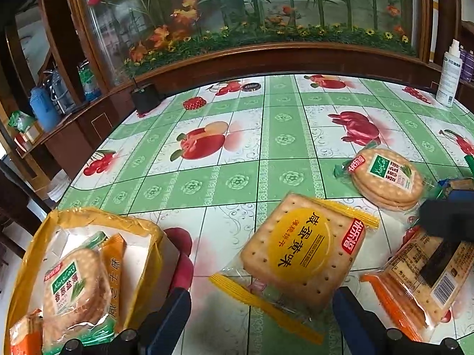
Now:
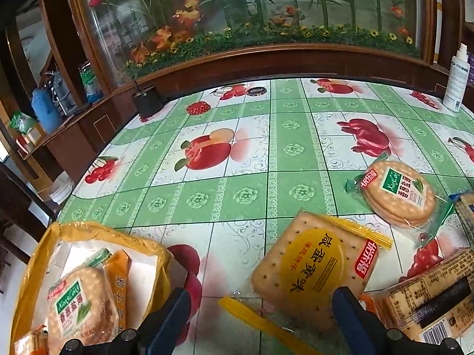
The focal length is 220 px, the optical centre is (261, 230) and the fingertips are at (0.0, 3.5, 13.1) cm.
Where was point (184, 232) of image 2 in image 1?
[178, 216]
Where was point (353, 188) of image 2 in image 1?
[341, 173]
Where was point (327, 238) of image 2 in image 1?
[314, 216]
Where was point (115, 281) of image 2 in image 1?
[110, 263]
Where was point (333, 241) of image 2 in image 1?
[320, 219]
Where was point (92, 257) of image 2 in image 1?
[89, 240]
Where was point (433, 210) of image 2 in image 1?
[421, 194]
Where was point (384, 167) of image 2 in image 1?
[372, 154]
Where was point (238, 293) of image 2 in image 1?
[227, 270]
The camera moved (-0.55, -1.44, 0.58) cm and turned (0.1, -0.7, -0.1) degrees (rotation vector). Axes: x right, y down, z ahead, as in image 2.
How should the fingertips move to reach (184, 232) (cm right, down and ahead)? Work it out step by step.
Match in image 1: (178, 216)
Lens distortion: small
With the camera's turn undone = (178, 216) rotated by (-0.1, 0.7, 0.1) degrees = (181, 216)
Disparity in y = 216 - 232 = -16 px
Pixels from centre = 216 - 230 = -14 px
Depth = (focal length * move down - pixels from centre * move ahead) / disparity = (220 * (-1.44) - (-14) * 0.58) / (-16) = (-316.8 - (-8.12)) / (-16) = -308.68 / (-16) = 19.3 cm
Right of the camera ≈ -7.0 cm
Down from the camera ≈ 0.1 cm
Offset = (right, down, depth) - fingertips = (-7.0, 0.1, 19.3) - (0.0, 3.5, 13.1) = (-7.0, -3.4, 6.2) cm
Between the fingers? no
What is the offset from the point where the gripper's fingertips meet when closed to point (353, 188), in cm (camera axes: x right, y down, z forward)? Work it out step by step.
Match in image 1: (341, 173)
Lens distortion: small
With the camera's turn undone = (341, 173) rotated by (-0.1, 0.7, 0.1) degrees = (344, 173)
Disparity in y = 173 - 188 = -15 px
Pixels from centre = 173 - 230 = -57 px
Depth = (focal length * move down - pixels from centre * move ahead) / disparity = (220 * (-1.44) - (-57) * 0.58) / (-15) = (-316.8 - (-33.06)) / (-15) = -283.74 / (-15) = 18.9 cm
Right of the camera ≈ 8.5 cm
Down from the camera ≈ -4.0 cm
Offset = (right, down, depth) - fingertips = (8.5, -4.0, 18.9) - (0.0, 3.5, 13.1) = (8.5, -7.5, 5.8) cm
Between the fingers? no
